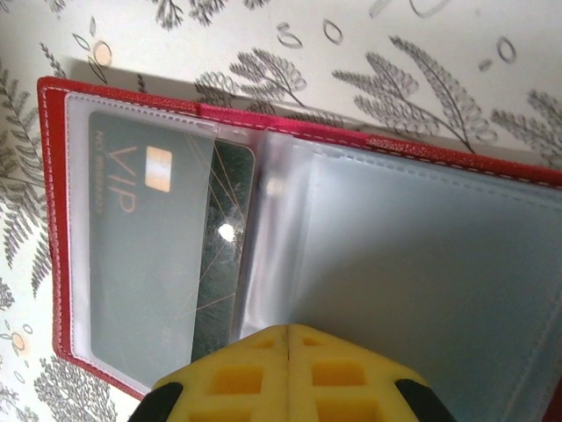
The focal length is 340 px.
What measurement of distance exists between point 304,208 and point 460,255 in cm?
3.5

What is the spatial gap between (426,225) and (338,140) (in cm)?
2.6

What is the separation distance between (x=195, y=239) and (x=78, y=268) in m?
0.055

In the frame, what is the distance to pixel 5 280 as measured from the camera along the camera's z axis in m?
0.155

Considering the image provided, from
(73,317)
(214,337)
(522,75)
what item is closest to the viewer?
(522,75)

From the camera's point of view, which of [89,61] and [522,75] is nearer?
[522,75]

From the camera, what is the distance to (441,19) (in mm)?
67

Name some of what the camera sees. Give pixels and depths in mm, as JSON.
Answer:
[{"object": "open red wallet", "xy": [421, 254], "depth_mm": 72}]

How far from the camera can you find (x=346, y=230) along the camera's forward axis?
0.256ft

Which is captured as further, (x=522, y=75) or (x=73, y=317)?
(x=73, y=317)

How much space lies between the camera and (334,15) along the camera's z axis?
0.075 metres

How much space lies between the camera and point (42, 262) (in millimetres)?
140

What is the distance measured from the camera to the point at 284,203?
83 mm

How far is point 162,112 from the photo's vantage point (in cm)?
9.0

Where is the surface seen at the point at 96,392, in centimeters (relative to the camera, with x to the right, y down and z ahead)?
(-8.0, 7.8, 14.5)

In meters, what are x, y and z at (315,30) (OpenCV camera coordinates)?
(0.007, -0.041, 0.077)

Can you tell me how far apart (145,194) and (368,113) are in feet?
0.209

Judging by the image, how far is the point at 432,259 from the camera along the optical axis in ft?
0.235
